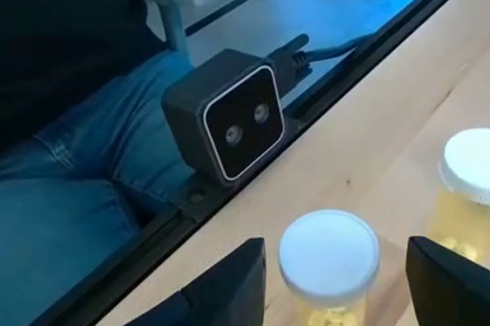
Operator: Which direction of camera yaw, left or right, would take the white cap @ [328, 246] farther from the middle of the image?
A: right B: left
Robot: B
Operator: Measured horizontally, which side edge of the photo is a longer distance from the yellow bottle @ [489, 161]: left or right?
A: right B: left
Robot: B
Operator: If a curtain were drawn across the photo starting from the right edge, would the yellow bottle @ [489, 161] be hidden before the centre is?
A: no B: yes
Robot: B
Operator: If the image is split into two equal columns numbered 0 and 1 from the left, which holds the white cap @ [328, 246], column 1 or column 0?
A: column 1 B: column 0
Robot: A
